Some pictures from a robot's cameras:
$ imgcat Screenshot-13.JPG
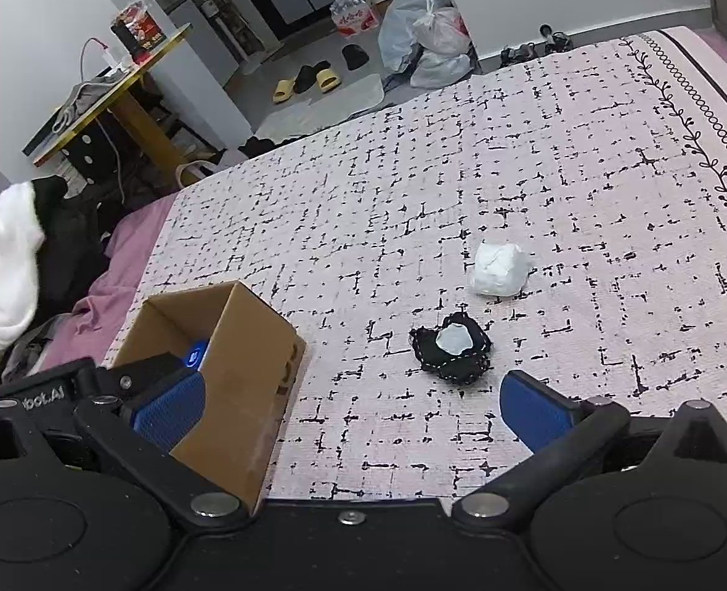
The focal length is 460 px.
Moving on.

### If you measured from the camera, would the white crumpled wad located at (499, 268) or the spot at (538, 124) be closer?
white crumpled wad located at (499, 268)

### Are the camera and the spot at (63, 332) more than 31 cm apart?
Yes.

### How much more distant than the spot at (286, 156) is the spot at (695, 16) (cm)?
31.8

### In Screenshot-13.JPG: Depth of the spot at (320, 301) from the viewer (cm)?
46.1

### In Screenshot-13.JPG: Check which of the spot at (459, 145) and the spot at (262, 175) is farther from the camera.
spot at (262, 175)

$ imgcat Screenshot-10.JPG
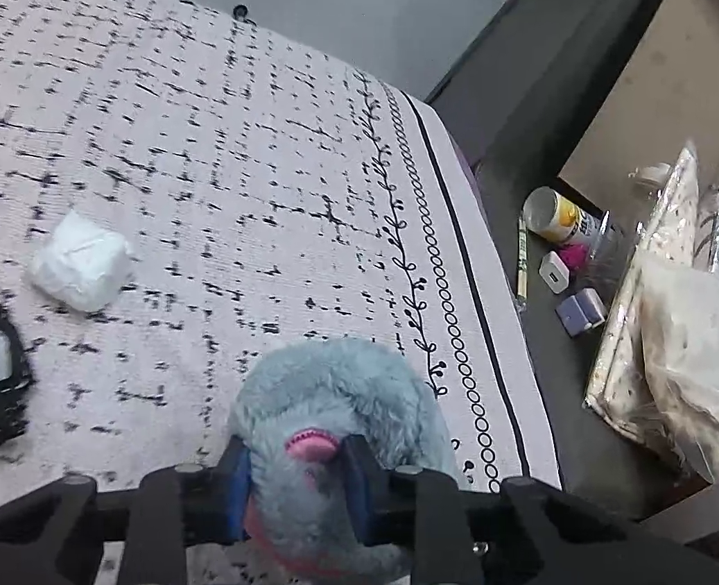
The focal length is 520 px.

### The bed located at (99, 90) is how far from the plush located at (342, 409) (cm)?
30.1

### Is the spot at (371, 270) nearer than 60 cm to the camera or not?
Yes.

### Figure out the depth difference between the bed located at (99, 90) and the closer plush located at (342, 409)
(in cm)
16.1

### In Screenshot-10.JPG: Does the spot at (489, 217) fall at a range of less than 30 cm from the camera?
No.

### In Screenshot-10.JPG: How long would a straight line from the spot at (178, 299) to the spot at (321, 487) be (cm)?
15.4

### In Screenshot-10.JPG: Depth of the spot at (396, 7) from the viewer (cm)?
133.5

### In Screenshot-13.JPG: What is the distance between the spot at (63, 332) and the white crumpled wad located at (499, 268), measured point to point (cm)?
79.8

